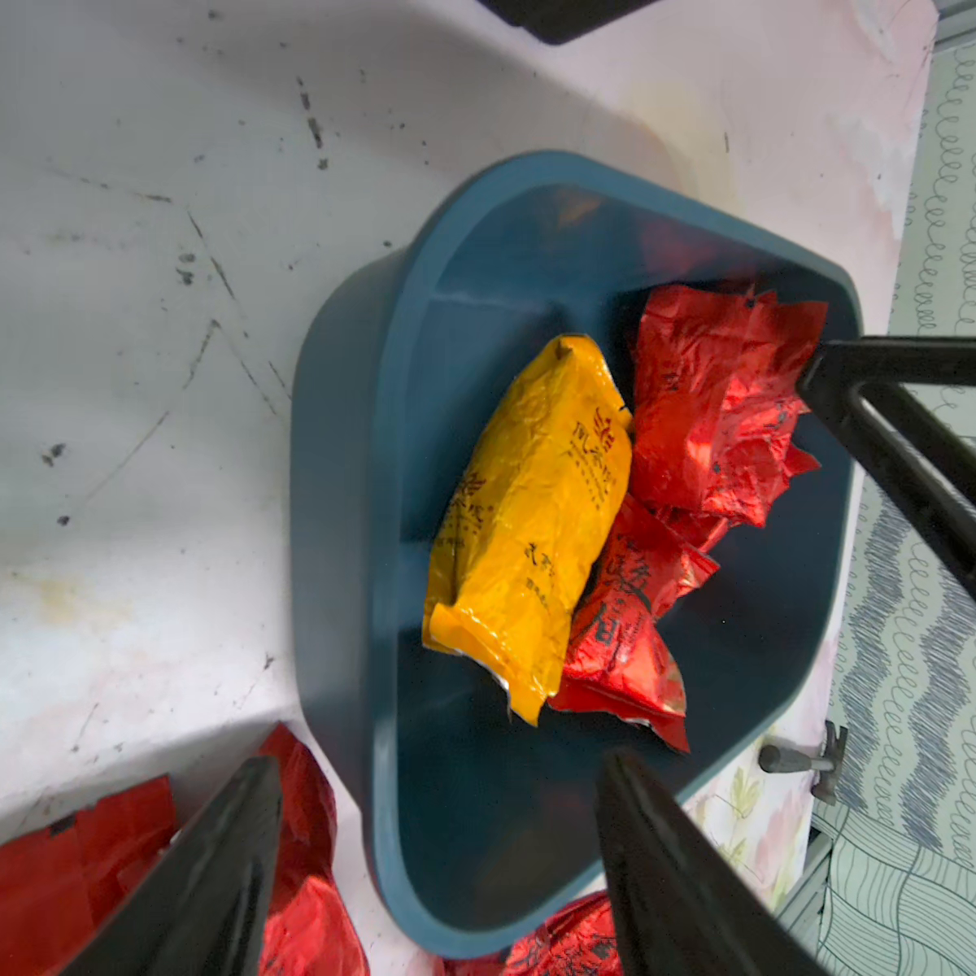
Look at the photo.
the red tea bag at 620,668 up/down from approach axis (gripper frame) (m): down by 0.052
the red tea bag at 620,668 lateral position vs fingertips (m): right by 0.062
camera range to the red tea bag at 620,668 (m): 0.188
